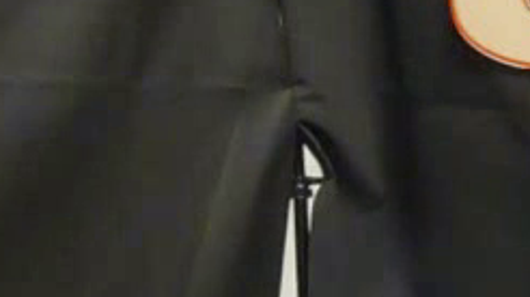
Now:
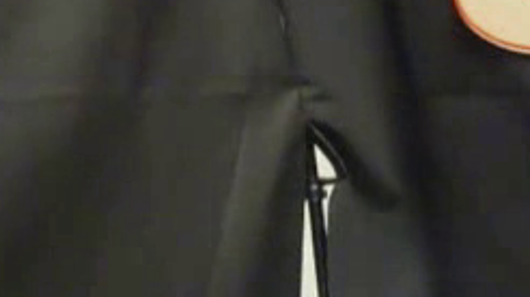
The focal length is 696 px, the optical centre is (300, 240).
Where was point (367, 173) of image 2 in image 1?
[353, 174]
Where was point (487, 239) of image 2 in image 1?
[466, 246]
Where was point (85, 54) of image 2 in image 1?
[85, 44]
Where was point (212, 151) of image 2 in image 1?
[202, 145]
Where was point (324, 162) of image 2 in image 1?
[312, 162]
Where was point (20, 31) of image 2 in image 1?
[24, 18]
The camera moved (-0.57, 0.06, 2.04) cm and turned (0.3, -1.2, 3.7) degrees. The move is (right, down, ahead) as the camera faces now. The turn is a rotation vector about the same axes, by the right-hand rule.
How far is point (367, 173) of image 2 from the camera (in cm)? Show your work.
Same point in image 1: (353, 174)
Lens distortion: too large to triangulate
Estimated depth ≈ 114.6 cm
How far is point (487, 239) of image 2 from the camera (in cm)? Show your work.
Same point in image 1: (466, 246)
Lens distortion: too large to triangulate
Estimated depth ≈ 104.3 cm
